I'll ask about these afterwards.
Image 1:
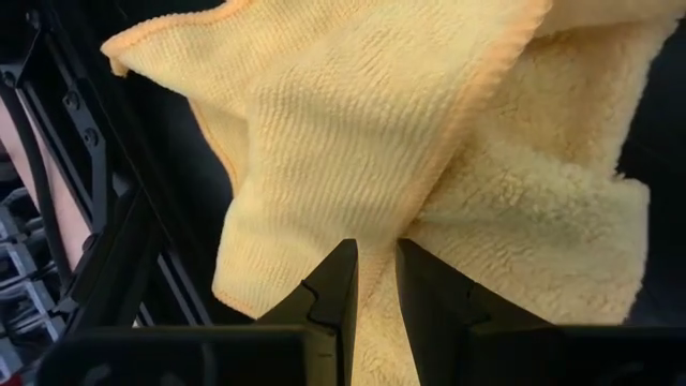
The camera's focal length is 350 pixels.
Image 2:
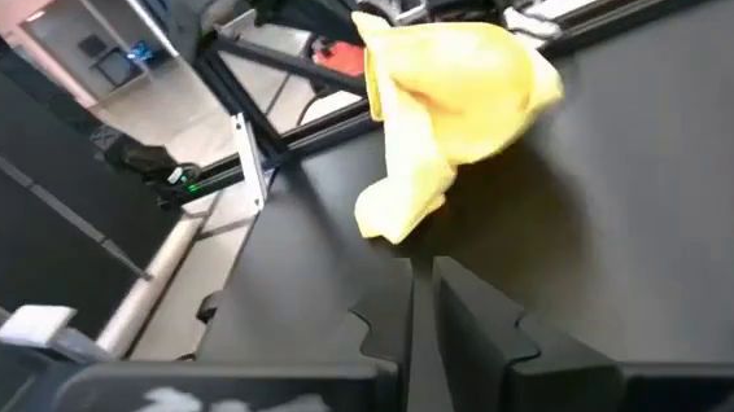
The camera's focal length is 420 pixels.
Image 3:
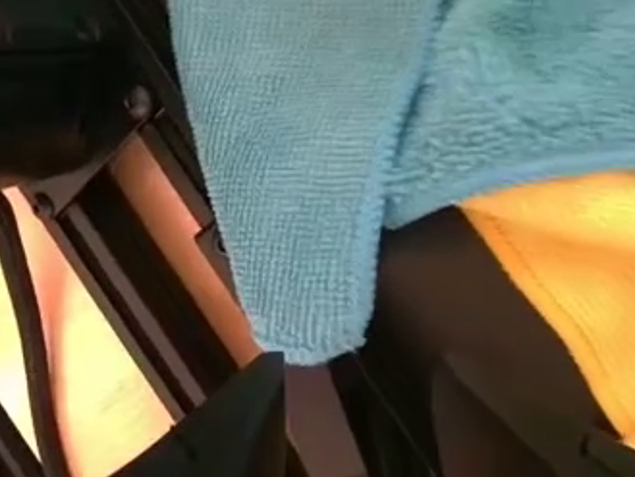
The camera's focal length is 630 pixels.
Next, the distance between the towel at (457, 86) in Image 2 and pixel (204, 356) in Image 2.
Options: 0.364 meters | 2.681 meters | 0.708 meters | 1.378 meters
0.364 meters

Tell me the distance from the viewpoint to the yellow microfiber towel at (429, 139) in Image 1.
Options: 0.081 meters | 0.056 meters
0.081 meters

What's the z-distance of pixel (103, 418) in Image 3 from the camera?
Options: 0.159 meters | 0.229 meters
0.229 meters

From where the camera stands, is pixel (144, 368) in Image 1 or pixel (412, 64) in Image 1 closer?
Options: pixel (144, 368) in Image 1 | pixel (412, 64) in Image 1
pixel (144, 368) in Image 1

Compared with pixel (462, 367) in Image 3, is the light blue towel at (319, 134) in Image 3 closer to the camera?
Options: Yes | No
No

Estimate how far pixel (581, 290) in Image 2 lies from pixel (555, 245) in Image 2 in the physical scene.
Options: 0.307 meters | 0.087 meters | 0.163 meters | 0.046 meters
0.046 meters

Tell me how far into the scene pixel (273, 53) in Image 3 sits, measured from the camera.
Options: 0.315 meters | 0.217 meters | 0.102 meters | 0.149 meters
0.149 meters

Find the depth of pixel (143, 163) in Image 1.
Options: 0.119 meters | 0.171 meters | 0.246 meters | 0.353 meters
0.171 meters

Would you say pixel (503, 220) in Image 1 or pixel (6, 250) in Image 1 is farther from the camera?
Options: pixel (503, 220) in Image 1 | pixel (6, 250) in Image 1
pixel (6, 250) in Image 1

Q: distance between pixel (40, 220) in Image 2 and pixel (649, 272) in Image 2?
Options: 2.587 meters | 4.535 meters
2.587 meters

